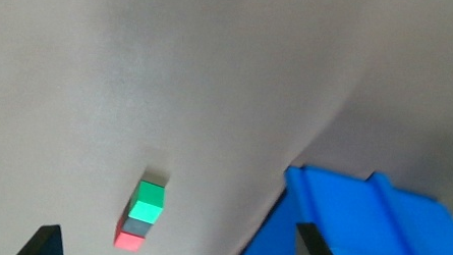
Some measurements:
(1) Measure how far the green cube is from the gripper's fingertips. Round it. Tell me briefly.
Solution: 36 cm away.
